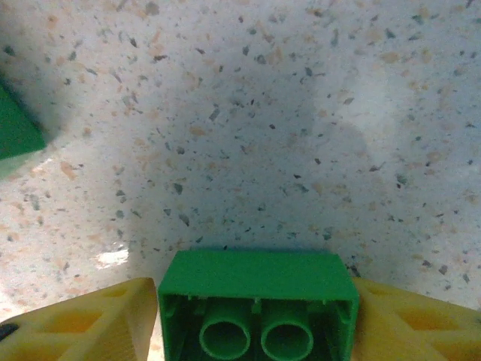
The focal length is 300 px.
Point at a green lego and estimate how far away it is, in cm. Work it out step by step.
Position in the image: (234, 304)
Endpoints: (160, 305), (358, 305)
Span in the image = 358 − 160 = 198 px
Real span ≈ 4.8 cm
Depth = focal length × real span ÷ span in the image = 300 × 4.8 ÷ 198 = 7.3 cm
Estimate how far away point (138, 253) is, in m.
0.094
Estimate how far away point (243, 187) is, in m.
0.086
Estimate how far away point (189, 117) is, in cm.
8.1
